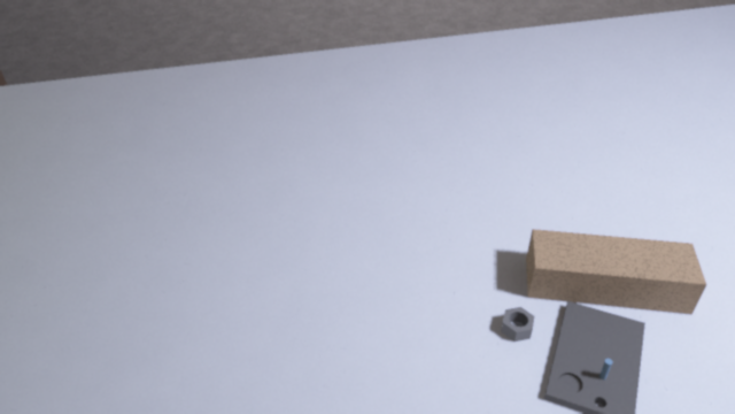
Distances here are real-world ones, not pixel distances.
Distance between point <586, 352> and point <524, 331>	6.6 cm
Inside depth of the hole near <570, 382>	0.4 cm
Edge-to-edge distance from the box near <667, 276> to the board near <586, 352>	0.6 cm
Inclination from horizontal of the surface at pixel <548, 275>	89 degrees
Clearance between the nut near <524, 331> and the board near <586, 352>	2.8 cm
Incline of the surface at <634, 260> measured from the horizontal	0 degrees
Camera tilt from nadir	49 degrees
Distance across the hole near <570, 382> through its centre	2.4 cm
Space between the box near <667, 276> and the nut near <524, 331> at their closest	3.1 cm
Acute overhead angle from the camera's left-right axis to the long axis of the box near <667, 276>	9 degrees
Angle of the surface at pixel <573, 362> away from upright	90 degrees
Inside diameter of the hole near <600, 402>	1.2 cm
